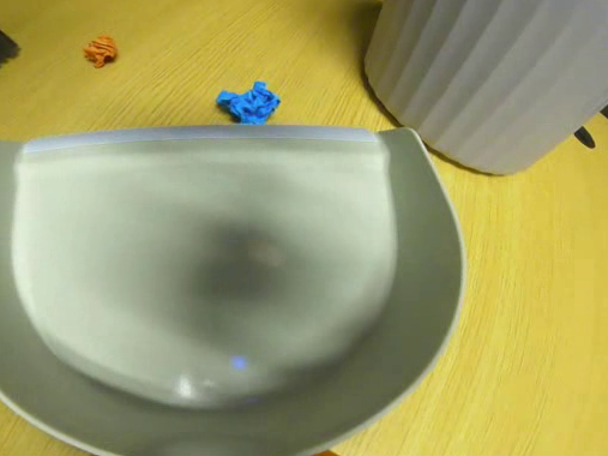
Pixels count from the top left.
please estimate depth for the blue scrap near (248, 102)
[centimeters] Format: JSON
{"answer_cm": 26.7}

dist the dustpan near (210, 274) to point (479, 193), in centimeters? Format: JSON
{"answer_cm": 24.2}

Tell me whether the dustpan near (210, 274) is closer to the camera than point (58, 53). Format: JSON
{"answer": true}

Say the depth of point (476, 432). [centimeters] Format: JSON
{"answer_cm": 20.1}

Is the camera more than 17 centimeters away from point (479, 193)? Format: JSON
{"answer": true}

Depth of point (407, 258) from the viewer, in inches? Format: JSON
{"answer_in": 6.5}

